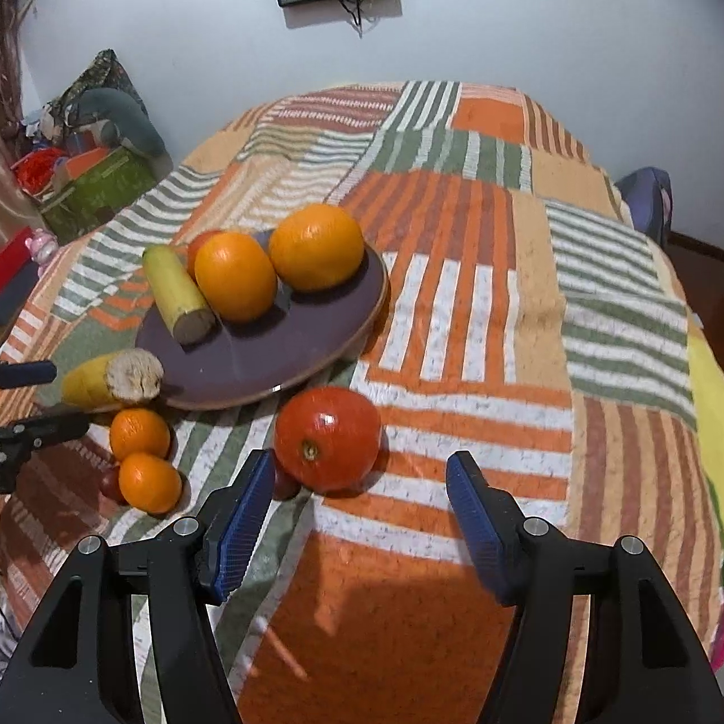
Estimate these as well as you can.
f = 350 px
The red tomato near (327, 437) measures four centimetres across.
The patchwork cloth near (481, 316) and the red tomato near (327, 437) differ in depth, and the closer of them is the red tomato.
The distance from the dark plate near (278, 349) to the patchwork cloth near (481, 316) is thirteen centimetres.
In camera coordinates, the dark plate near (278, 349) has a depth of twenty-one centimetres.
